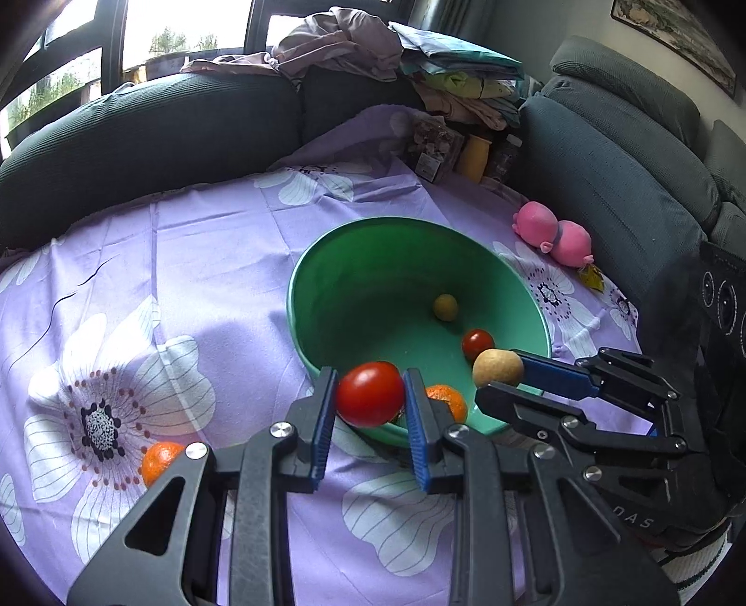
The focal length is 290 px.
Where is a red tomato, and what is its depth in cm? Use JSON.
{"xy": [371, 392], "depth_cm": 10.5}
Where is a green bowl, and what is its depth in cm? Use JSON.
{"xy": [366, 285], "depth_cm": 28.4}
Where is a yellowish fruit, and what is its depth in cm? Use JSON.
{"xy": [493, 365], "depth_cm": 12.7}
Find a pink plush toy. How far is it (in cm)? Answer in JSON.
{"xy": [565, 240], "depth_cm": 44.2}
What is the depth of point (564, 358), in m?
0.296
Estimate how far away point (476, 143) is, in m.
0.573
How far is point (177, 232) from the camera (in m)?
0.298
